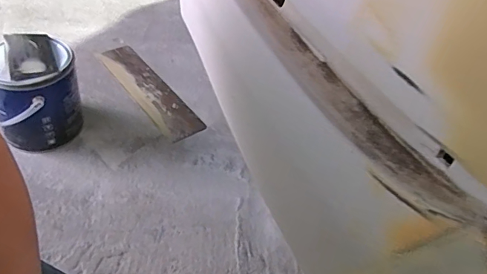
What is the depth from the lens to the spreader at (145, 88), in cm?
97.4
